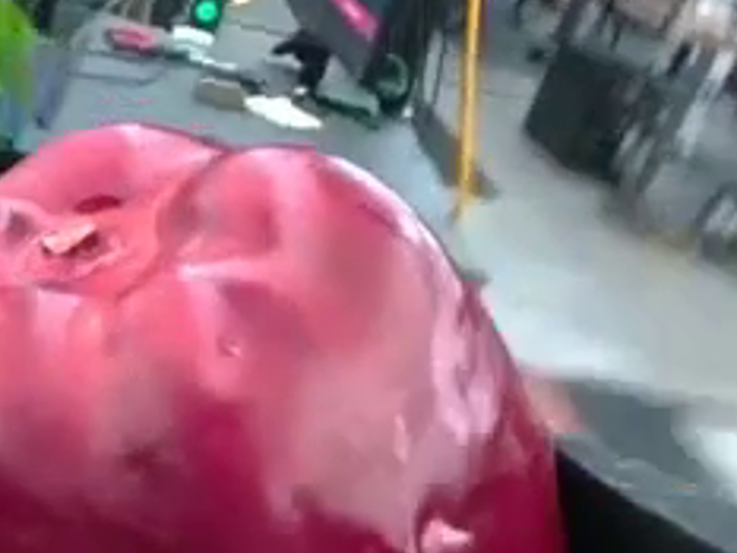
is the spot at (501,137) nearer to camera compared to the spot at (124,346) no
is the spot at (441,390) nearer to camera compared to the spot at (539,203) yes
What depth does the camera see the spot at (330,497) at? around 7.8 centimeters
Along the viewing direction, how far away is the spot at (188,519)? around 7.4 centimeters
distance from the spot at (501,137) to the spot at (441,390)? around 533.3 centimeters
I'd like the distance from the camera to the spot at (68,336). around 7.8 centimeters
